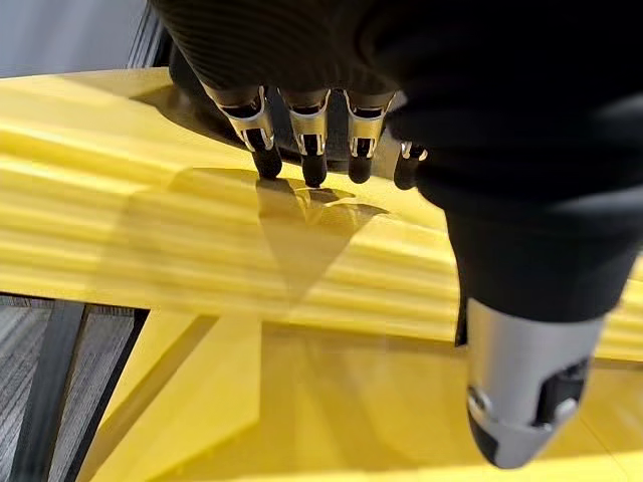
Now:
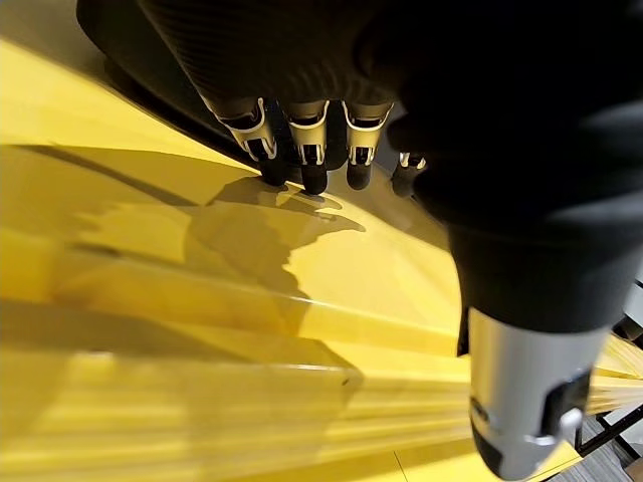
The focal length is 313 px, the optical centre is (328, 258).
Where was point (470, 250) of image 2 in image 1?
on the gripper
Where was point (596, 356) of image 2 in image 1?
on the gripper
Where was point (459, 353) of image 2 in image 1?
on the gripper
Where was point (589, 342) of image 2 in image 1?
on the gripper
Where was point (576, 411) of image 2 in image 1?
on the gripper
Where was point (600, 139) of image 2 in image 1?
on the gripper
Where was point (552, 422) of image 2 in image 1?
on the gripper
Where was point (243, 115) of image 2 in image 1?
on the gripper
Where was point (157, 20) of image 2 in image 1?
on the gripper
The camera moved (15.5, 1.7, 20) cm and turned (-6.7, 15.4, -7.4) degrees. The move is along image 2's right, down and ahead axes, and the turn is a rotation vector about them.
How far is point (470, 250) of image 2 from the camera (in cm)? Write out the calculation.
Same point in image 1: it moves with the camera, so can't triangulate
Depth by eye ≈ 5.9 cm
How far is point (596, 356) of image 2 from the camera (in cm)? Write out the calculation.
Same point in image 1: it moves with the camera, so can't triangulate
Depth by eye ≈ 6.2 cm
